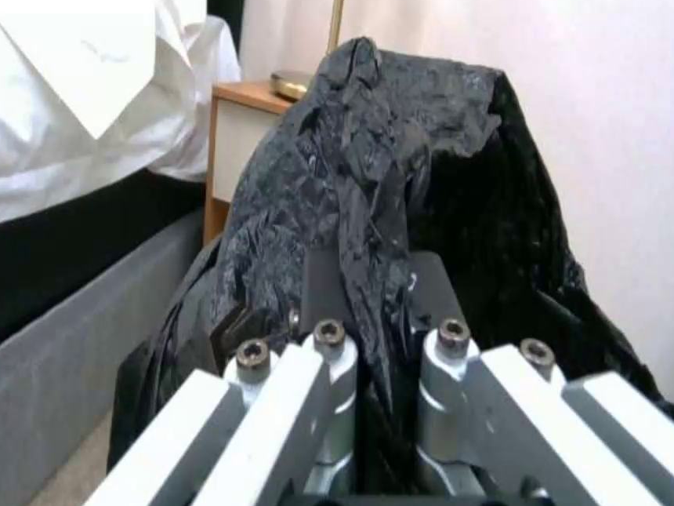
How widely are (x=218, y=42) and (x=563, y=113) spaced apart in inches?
32.30

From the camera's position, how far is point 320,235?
0.440 feet

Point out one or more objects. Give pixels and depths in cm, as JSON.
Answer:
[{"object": "bin", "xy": [394, 152], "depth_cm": 14.3}]

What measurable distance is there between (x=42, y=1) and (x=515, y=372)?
0.504 m

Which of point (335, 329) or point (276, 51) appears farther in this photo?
point (276, 51)

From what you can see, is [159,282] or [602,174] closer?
[159,282]

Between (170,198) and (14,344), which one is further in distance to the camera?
(170,198)

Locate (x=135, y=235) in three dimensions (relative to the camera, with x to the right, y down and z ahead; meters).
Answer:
(-0.362, -0.023, 0.676)

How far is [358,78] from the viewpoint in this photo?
161 mm

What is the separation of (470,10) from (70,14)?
79.3 cm

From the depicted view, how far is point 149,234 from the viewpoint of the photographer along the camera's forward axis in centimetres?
72.1

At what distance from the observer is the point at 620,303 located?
960 millimetres

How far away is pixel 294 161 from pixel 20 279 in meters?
0.504

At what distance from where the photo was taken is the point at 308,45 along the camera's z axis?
3.159ft

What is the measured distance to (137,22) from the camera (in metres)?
0.426

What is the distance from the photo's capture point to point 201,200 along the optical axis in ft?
2.804

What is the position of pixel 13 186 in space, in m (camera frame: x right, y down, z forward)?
(-0.338, -0.052, 0.389)

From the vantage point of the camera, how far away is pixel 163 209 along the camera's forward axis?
2.428 feet
